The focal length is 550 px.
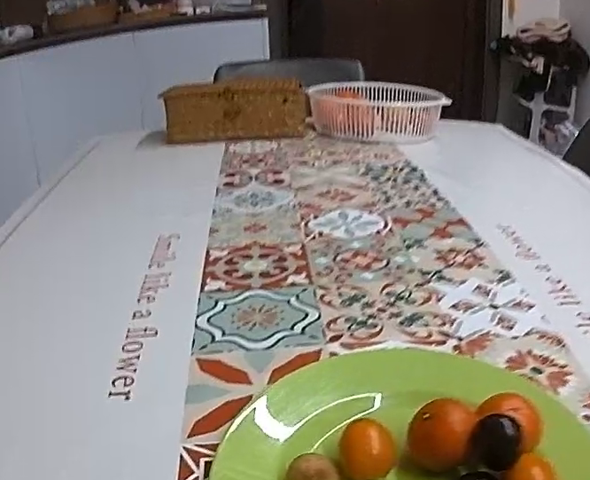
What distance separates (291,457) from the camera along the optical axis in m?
0.271

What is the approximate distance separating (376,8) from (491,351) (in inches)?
84.23

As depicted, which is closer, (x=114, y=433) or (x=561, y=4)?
(x=114, y=433)

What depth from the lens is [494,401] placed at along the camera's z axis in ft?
0.898

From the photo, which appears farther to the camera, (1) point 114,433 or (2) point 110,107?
(2) point 110,107

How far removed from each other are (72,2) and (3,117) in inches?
24.51

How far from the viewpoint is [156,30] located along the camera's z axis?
1.751 meters

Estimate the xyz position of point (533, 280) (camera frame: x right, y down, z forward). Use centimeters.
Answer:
(22.5, 2.9, 48.0)

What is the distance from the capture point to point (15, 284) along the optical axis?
503 millimetres

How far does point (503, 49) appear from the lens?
2.052 m

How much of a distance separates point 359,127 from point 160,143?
0.365 metres

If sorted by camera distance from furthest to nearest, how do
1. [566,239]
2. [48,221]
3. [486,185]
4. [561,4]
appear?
[561,4]
[486,185]
[48,221]
[566,239]

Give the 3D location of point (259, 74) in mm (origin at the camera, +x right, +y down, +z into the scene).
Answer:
(-79, -391, 1242)

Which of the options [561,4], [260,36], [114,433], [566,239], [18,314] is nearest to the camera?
[114,433]

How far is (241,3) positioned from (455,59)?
3.176ft

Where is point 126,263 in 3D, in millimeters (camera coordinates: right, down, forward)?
(-166, 20, 523)

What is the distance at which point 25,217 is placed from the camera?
68.4 cm

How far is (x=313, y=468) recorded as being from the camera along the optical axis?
0.798 ft

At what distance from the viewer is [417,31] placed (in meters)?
2.249

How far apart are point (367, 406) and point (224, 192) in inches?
17.51

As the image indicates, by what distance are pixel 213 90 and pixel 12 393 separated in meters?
0.710

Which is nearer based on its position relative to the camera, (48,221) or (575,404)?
(575,404)

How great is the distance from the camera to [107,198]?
2.356 ft
